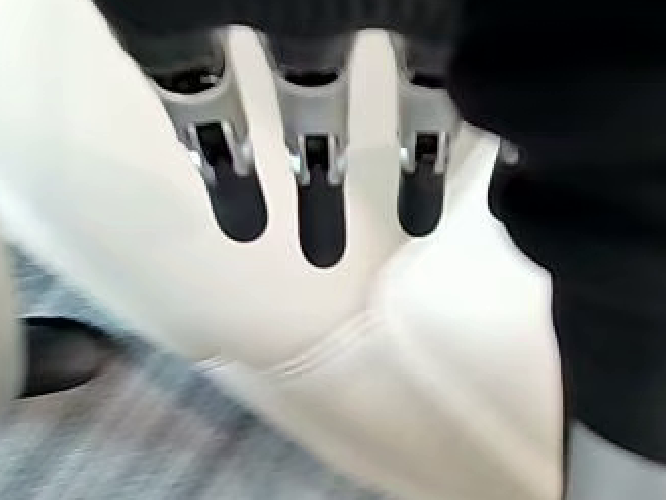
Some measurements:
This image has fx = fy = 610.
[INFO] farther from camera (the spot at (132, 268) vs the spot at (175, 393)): The spot at (175, 393)
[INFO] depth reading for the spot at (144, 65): 11.6cm
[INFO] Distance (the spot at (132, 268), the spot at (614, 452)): 23.6cm
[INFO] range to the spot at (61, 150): 24.6cm
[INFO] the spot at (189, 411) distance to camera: 59.9cm
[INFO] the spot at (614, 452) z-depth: 6.6cm
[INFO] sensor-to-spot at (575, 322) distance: 6.5cm
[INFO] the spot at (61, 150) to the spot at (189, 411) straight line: 40.6cm
